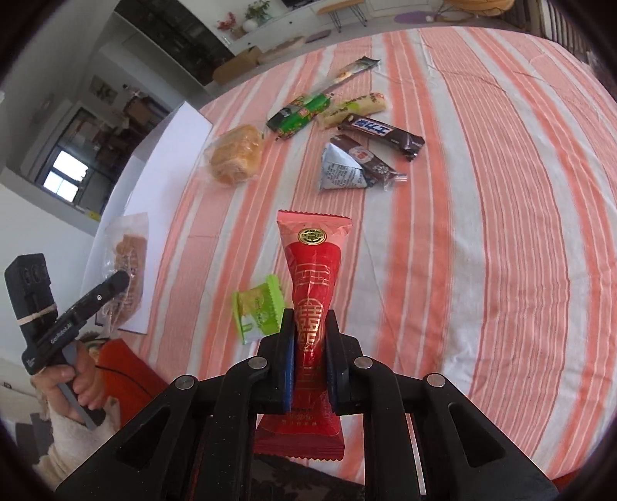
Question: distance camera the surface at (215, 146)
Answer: around 30 centimeters

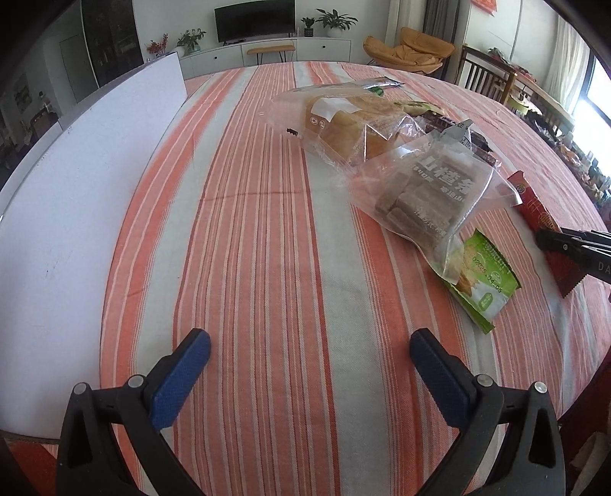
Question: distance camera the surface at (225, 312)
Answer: around 12 centimeters

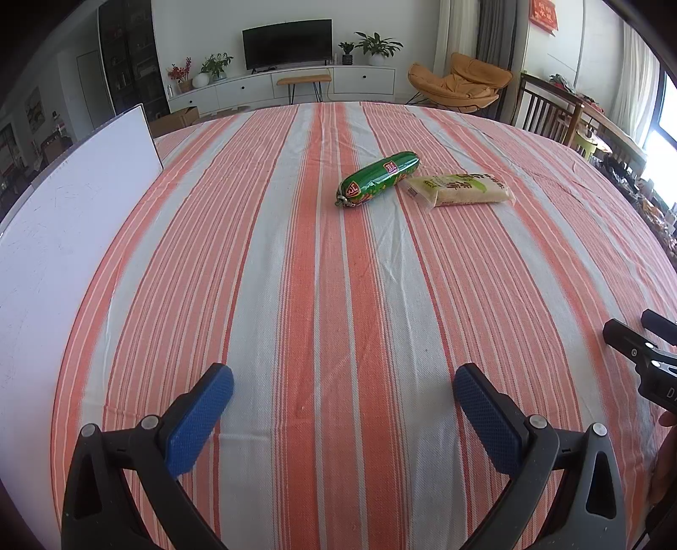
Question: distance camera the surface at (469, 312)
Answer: around 13 centimeters

